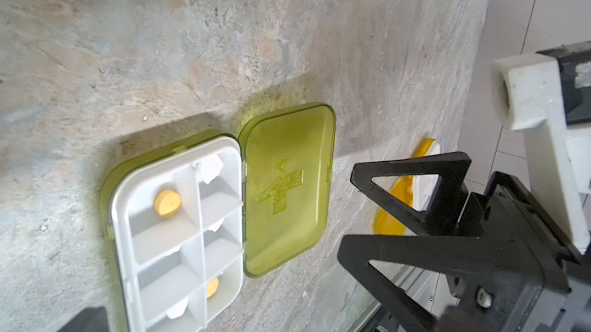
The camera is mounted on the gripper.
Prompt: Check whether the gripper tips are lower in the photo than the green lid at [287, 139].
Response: Yes

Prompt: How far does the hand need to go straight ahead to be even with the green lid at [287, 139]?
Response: Approximately 12.1 centimetres

